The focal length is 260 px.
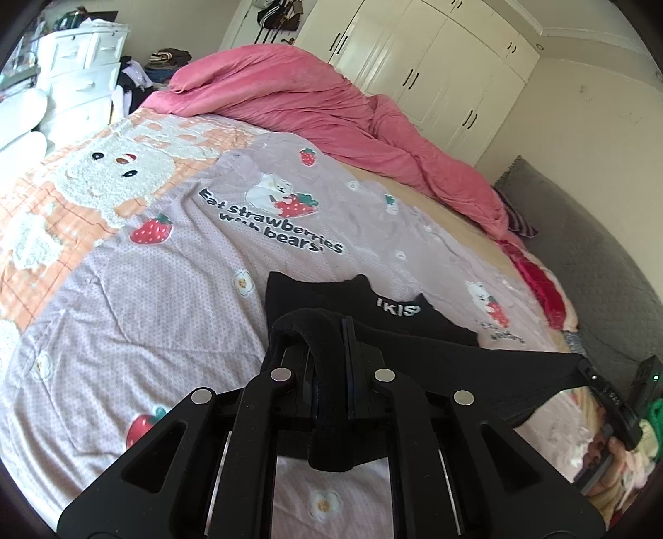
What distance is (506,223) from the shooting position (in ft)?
4.030

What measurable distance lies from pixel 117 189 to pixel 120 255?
17.5 centimetres

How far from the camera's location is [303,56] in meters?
0.669

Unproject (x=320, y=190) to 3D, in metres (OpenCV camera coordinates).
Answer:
(-0.026, -0.170, 0.576)

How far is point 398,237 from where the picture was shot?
0.601m

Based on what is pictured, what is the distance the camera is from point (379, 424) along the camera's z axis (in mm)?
64

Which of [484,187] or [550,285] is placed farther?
[484,187]

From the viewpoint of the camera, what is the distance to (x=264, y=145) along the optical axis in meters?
0.652

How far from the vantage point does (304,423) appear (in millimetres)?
65

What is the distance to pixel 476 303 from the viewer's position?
57.9 centimetres

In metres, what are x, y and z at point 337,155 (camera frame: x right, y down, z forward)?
(0.024, -0.415, 0.914)

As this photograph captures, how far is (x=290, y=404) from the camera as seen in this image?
0.069 metres

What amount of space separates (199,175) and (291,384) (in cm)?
47.6

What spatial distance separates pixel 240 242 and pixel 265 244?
0.040m

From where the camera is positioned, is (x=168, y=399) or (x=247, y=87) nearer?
(x=168, y=399)

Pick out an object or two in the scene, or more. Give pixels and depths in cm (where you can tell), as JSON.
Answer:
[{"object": "bed", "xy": [166, 290], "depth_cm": 24.6}, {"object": "black garment", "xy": [398, 328]}]

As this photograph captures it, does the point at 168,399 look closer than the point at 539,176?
Yes

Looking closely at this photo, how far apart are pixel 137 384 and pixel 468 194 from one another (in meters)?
1.362
